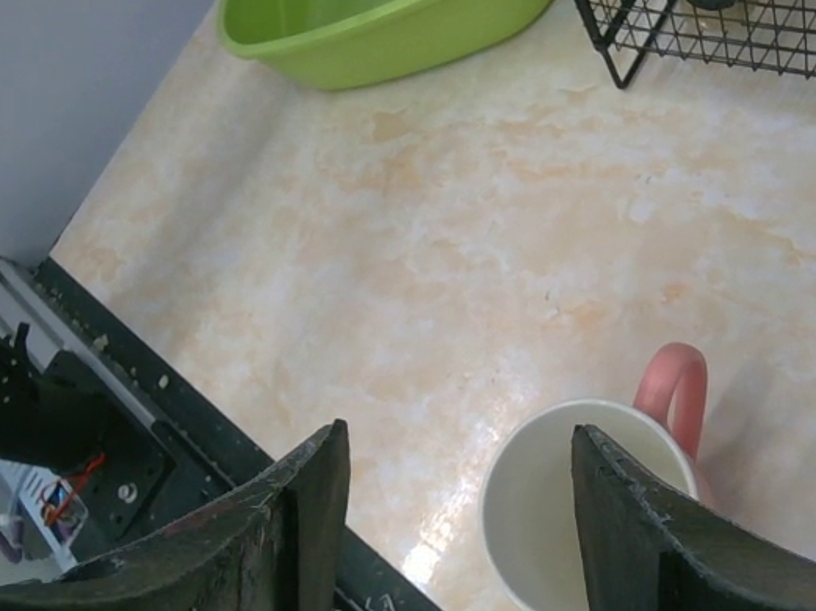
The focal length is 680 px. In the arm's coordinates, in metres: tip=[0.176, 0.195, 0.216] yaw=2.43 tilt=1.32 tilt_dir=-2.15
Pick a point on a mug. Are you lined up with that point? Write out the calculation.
Mug: pixel (530, 535)
Going straight down, the gripper lands at: (663, 546)
Gap right in the image: about -0.034 m
Gap up in the image: about -0.003 m
Image right, in the arm's axes = (cos(yaw), sin(yaw)) = (cos(2.43), sin(2.43)) = (-0.757, 0.653)
Image up, in the arm's axes = (-sin(yaw), cos(yaw)) = (-0.653, -0.757)
Move = gap right * image right + gap up * image up = -0.034 * (-0.757, 0.653) + (-0.003) * (-0.653, -0.757) = (0.028, -0.020) m
Goal = tip + move = (0.176, 0.195) + (0.028, -0.020) = (0.204, 0.175) m
Distance to move = sqrt(0.028^2 + (-0.020)^2) = 0.034 m
Lined up (within 0.02 m)? 0.034 >= 0.02, so no
